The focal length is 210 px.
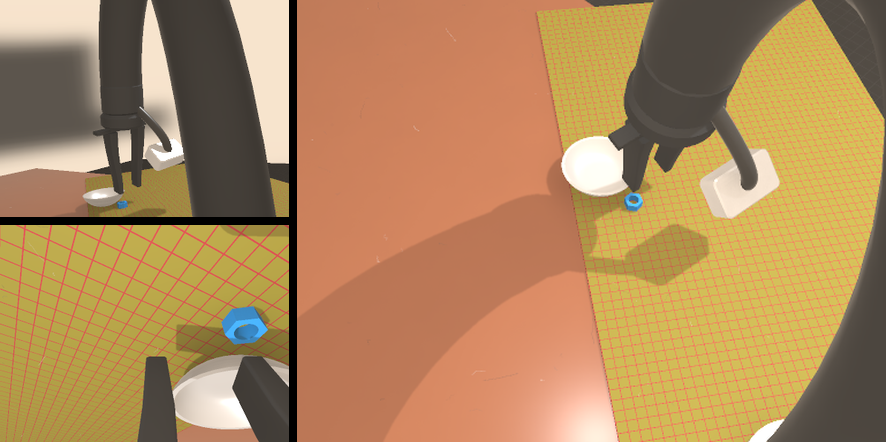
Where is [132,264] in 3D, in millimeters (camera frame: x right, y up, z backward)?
(-5, 28, -85)

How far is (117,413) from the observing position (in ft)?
0.640

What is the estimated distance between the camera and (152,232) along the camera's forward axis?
2.95 inches

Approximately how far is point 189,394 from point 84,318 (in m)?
0.087

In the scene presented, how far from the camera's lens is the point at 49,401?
0.606ft

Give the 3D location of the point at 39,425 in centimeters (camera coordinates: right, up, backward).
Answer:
(-11.3, -9.8, -22.9)

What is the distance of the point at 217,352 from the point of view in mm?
123

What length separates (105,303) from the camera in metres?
0.101

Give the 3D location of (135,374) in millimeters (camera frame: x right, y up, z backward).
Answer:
(-6, -27, -145)

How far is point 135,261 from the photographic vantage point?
3.31 inches

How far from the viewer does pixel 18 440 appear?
10.88 inches

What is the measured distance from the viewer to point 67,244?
3.16 inches

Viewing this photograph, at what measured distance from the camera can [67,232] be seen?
7.7 cm
